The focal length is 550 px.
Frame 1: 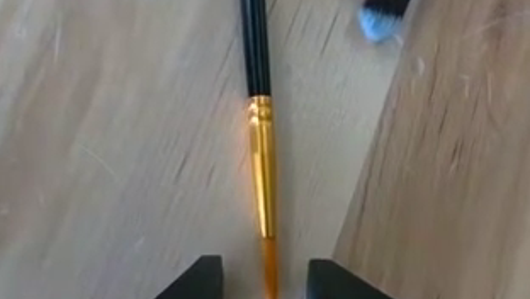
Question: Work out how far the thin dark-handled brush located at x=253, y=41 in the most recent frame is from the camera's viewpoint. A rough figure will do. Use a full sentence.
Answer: The distance from the camera to the thin dark-handled brush located at x=253, y=41 in the most recent frame is 107 mm.

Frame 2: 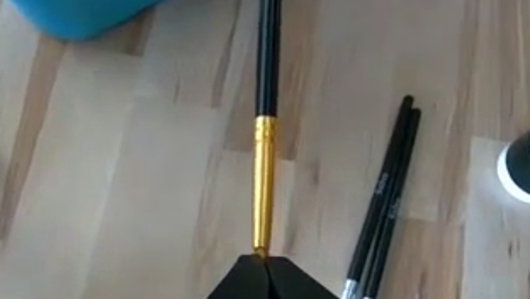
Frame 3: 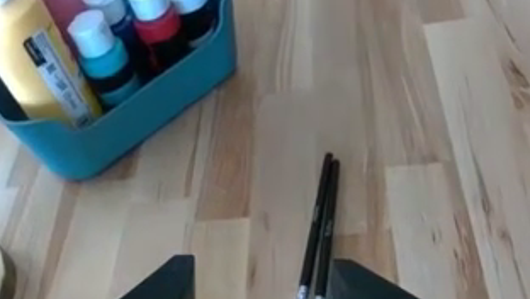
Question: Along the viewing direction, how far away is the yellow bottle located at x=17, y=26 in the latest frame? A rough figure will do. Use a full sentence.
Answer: Relative to the camera, the yellow bottle located at x=17, y=26 in the latest frame sits at a depth of 328 mm.

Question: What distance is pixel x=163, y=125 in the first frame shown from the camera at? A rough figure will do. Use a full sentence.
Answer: By my estimate, pixel x=163, y=125 in the first frame shown is 105 mm from the camera.

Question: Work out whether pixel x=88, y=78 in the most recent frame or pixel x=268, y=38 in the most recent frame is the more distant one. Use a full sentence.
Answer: As for pixel x=88, y=78 in the most recent frame and pixel x=268, y=38 in the most recent frame, the farther away is pixel x=268, y=38 in the most recent frame.

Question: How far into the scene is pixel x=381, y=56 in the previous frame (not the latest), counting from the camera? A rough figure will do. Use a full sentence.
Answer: The camera sees pixel x=381, y=56 in the previous frame (not the latest) at a depth of 312 mm.

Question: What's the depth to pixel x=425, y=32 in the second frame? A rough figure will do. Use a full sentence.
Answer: Pixel x=425, y=32 in the second frame has a depth from the camera of 320 mm.

